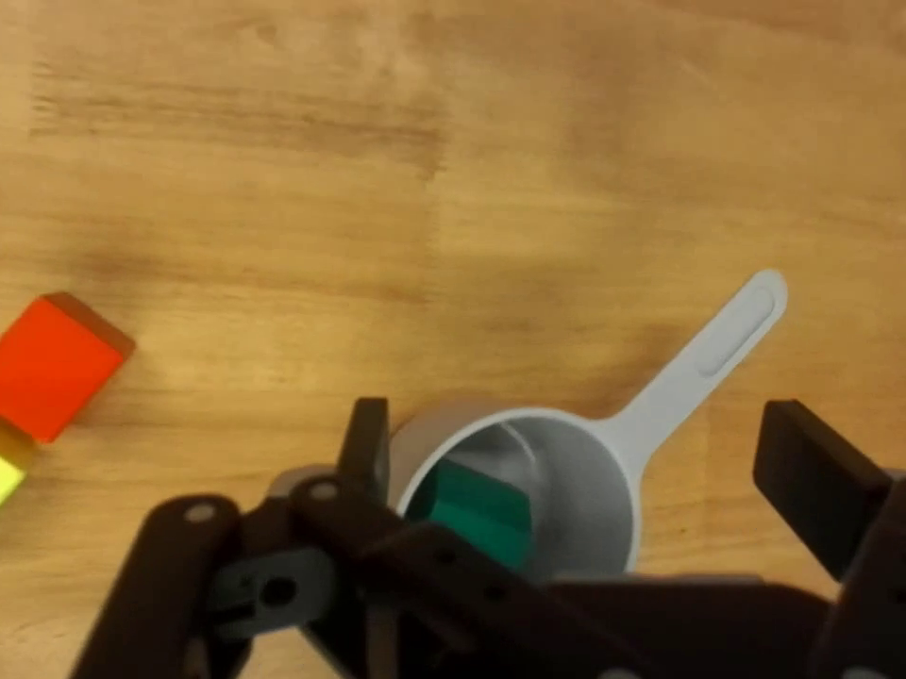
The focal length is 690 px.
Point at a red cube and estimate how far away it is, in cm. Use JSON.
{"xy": [45, 368], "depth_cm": 19.2}
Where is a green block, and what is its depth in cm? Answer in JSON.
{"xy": [482, 513], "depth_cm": 23.2}
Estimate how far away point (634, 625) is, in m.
0.09
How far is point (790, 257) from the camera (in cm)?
31.0
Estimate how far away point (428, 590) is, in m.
0.09
